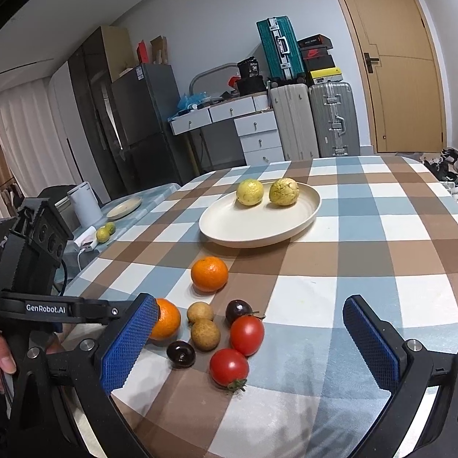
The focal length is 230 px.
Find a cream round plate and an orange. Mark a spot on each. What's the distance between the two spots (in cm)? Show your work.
Cream round plate: pixel (231, 223), depth ≈ 38.1 cm
Orange: pixel (210, 271), depth ≈ 23.9 cm
Difference across the image ≈ 6.0 cm
Depth difference = 38.1 − 23.9 = 14.2 cm
Straight-line distance = √(difference across the image² + depth difference²) = √(6.0² + 14.2²) = 15.4 cm
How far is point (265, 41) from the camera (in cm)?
133.8
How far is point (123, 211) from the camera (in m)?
0.905
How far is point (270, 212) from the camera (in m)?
0.381
